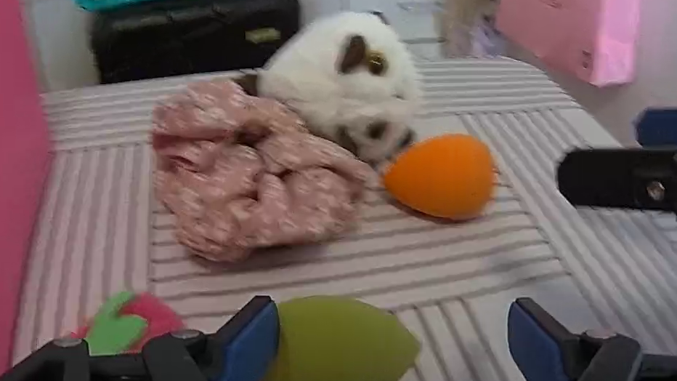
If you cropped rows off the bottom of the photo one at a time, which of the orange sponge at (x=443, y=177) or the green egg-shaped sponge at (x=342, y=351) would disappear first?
The green egg-shaped sponge
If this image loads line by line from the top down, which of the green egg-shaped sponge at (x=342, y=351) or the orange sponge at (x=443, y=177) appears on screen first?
The orange sponge
